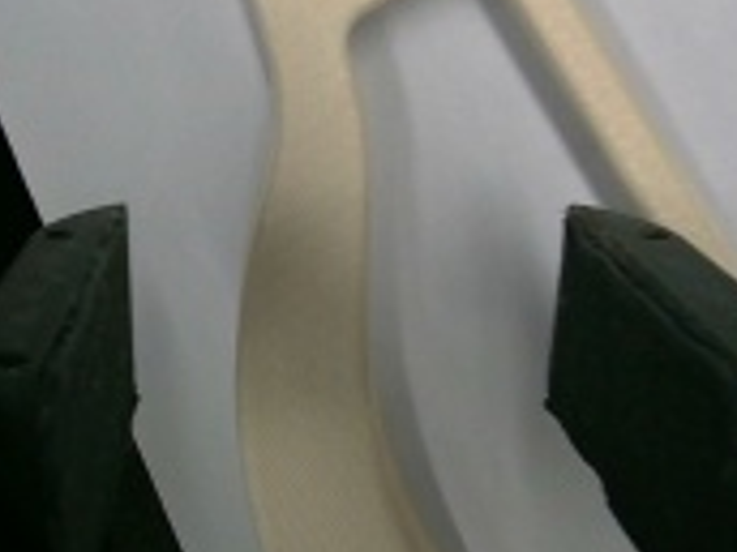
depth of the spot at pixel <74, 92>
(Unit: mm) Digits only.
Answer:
125
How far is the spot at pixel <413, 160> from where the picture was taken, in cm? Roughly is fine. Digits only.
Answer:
13
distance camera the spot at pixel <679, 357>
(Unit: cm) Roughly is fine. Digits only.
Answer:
8
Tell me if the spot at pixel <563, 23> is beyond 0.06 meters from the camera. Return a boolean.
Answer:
true
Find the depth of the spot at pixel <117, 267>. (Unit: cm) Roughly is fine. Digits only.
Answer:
9
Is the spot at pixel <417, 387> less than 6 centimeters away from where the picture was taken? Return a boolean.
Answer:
false
